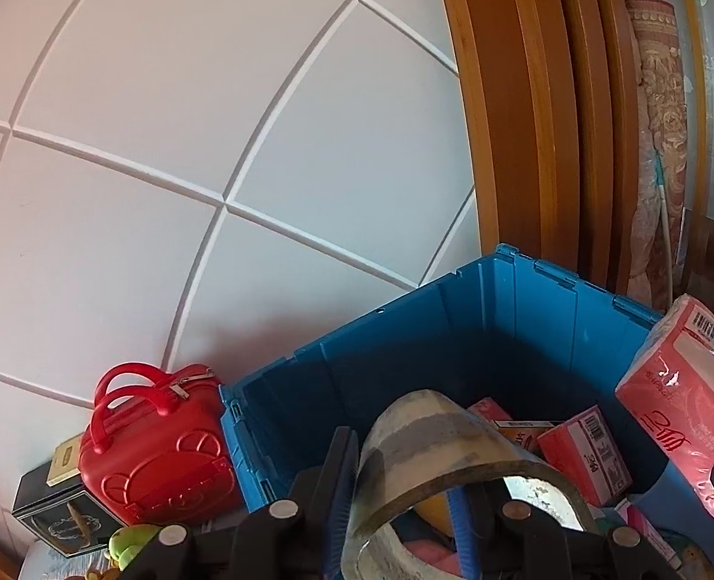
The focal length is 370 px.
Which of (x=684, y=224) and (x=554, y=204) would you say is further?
(x=684, y=224)

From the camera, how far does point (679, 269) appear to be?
978 millimetres

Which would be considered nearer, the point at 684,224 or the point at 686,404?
the point at 686,404

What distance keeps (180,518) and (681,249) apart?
1621 mm

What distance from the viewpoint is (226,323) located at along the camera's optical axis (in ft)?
2.033

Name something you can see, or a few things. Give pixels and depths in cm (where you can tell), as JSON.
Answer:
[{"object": "blue crate", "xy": [517, 274], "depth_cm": 45.5}, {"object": "green plush", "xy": [128, 543], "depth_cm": 37.3}, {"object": "tissue pack", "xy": [698, 408], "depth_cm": 11.9}, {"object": "black box", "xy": [60, 516]}, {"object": "red toy suitcase", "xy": [155, 456], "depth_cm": 44.1}]

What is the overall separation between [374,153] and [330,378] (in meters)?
0.401

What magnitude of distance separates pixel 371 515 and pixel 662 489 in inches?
13.57

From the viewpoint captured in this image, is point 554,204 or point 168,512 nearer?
point 168,512

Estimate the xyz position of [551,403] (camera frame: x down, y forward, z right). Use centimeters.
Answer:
(15.6, 45.4, 27.5)

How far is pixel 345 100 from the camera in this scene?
1.857ft

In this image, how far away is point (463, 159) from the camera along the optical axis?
0.696 meters

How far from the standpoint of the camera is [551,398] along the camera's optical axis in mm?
452

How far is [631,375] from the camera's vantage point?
15.3cm

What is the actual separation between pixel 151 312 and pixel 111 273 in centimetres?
10.0

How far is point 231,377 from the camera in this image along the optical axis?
0.656m

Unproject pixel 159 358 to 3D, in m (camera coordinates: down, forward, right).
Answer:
(0.108, 0.584, -0.354)

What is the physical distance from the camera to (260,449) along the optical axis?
28.9 cm
